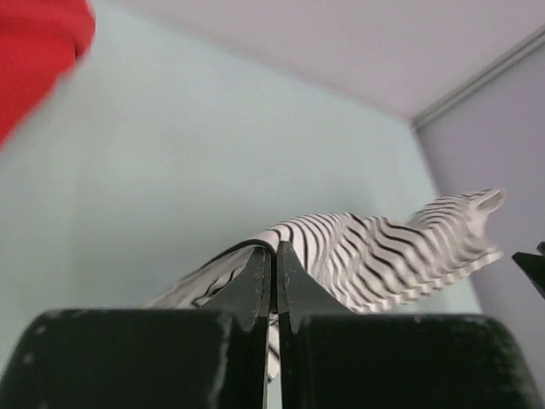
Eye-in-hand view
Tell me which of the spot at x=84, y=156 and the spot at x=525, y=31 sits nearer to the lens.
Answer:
spot at x=84, y=156
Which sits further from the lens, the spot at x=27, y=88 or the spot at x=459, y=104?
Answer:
spot at x=459, y=104
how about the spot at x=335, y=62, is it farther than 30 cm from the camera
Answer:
Yes
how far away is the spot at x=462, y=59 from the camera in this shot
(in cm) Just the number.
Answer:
80
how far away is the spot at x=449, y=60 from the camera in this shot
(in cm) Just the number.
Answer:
80
